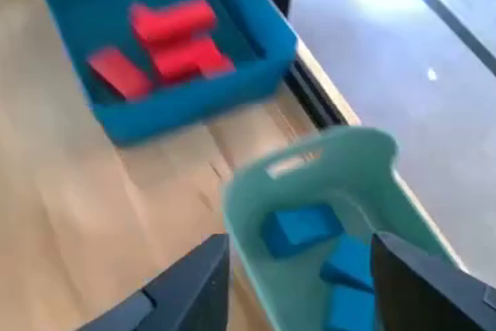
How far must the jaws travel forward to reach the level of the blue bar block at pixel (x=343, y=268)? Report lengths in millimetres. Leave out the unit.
178
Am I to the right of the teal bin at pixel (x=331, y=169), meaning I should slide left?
No.
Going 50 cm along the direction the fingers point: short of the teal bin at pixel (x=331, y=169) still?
No.
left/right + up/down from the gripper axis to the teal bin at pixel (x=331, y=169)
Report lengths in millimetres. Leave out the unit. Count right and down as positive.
(44, 65)
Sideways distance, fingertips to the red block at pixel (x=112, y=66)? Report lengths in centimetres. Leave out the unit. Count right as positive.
-15.6
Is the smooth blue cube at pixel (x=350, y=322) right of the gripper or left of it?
right
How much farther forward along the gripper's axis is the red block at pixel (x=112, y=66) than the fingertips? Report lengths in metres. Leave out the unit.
0.332
